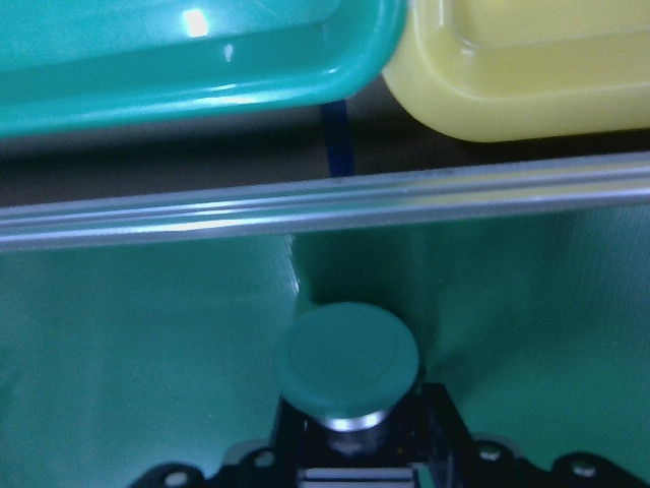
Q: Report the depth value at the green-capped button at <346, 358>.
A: about 12.7 centimeters
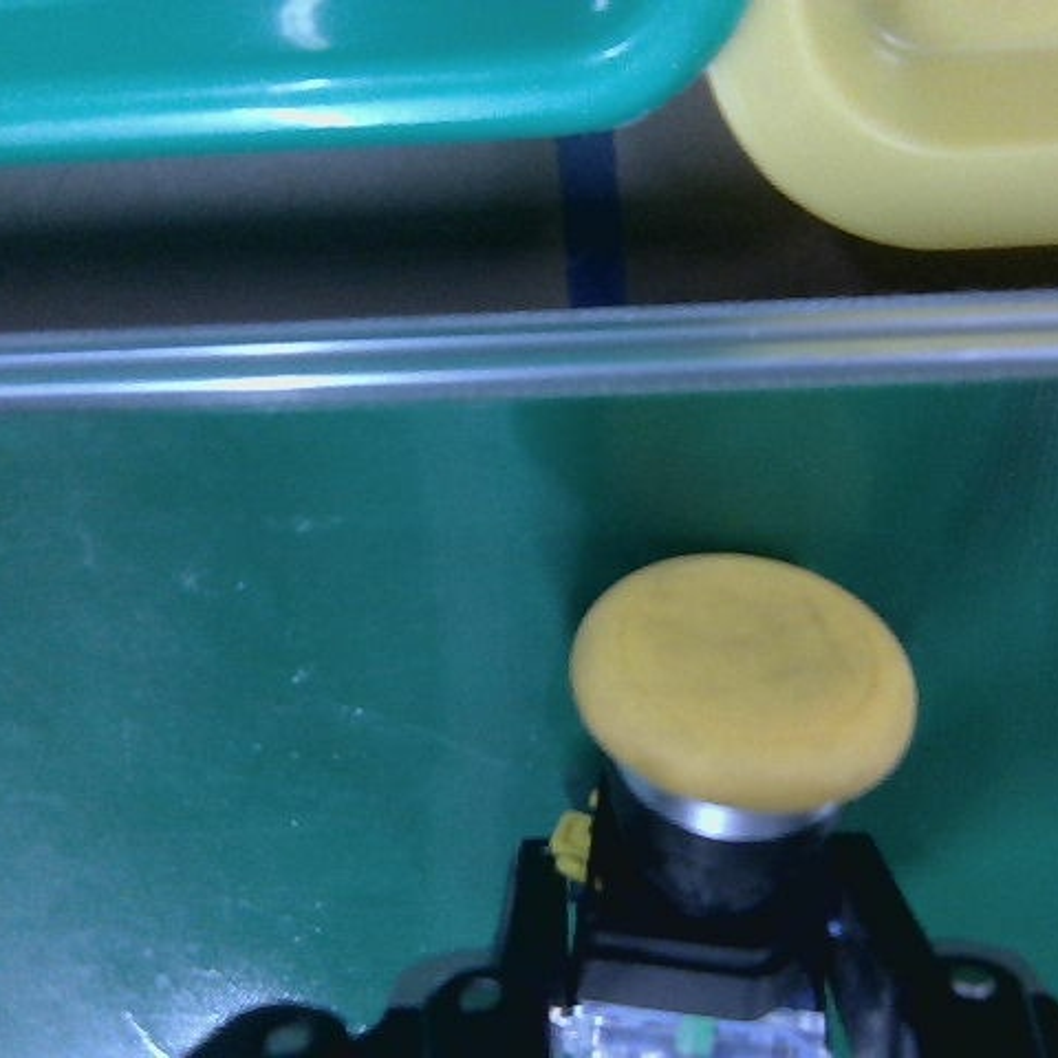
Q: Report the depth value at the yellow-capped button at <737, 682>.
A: about 12.0 centimeters
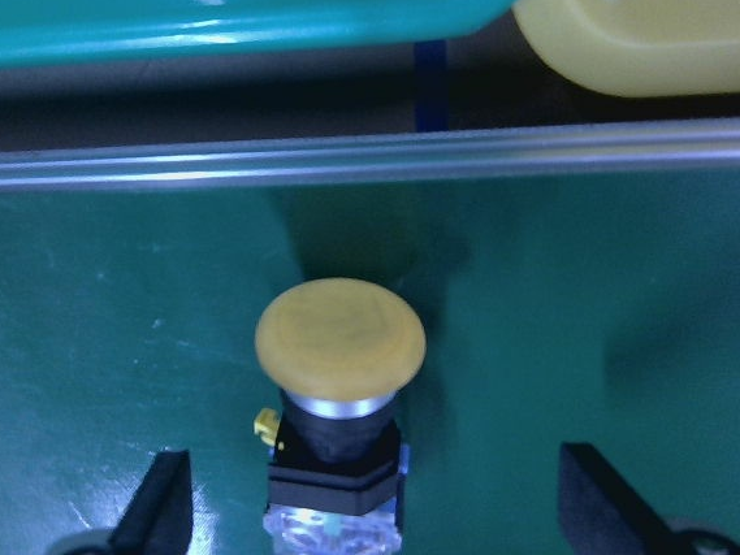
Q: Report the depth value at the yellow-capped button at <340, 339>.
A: about 13.3 centimeters
